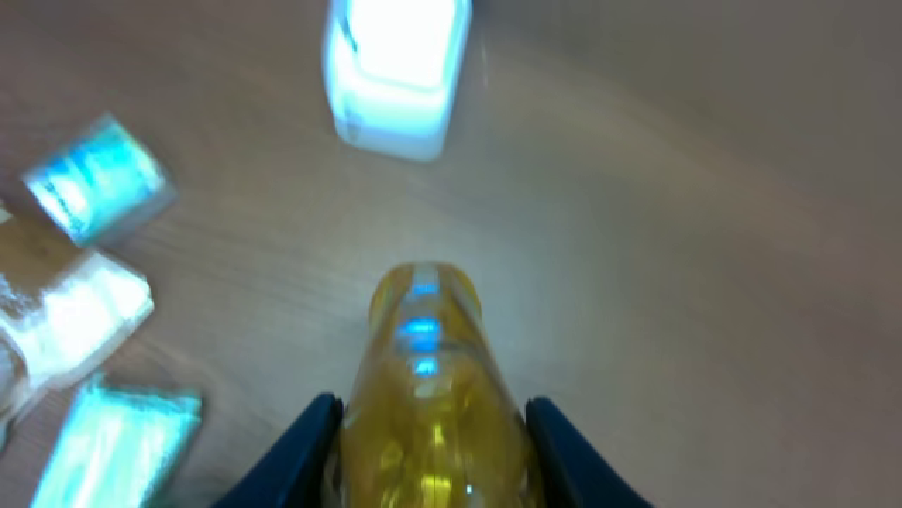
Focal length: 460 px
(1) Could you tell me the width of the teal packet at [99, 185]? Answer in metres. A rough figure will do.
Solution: 0.08
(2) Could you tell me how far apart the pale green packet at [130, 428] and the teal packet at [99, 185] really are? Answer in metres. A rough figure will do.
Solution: 0.17
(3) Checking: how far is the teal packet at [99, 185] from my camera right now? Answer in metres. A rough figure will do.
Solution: 0.32
